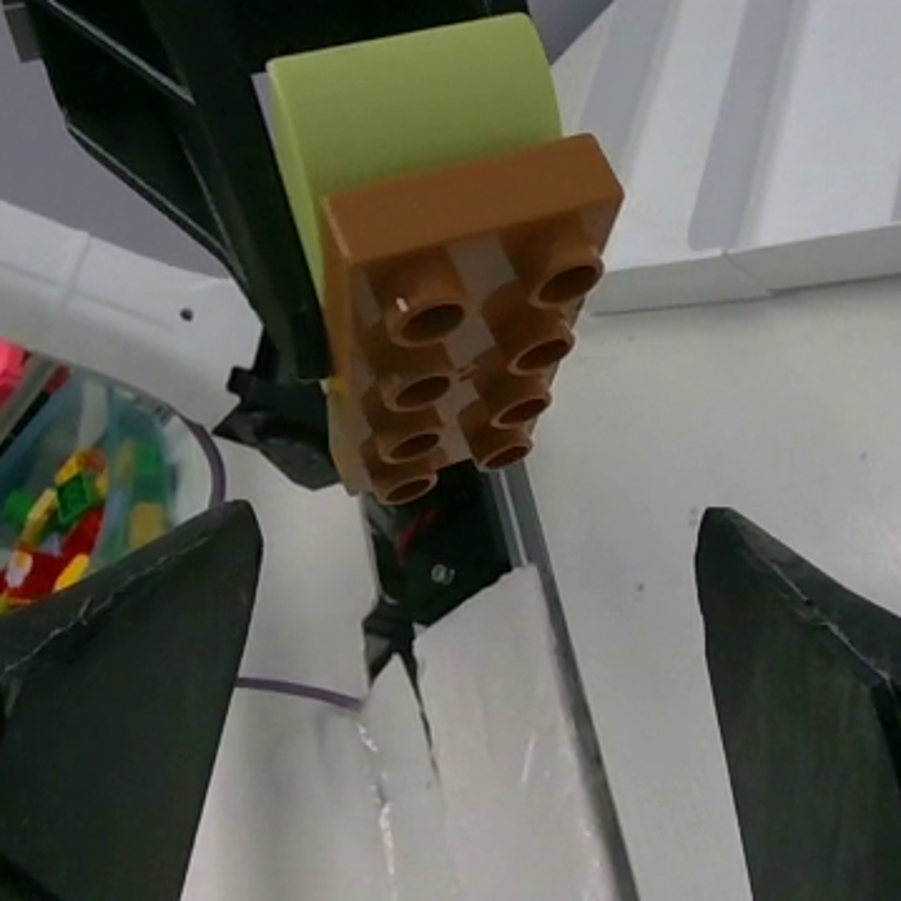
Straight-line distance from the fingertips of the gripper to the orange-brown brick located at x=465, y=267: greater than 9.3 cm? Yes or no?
no
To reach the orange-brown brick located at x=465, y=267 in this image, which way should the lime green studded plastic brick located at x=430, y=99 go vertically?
down
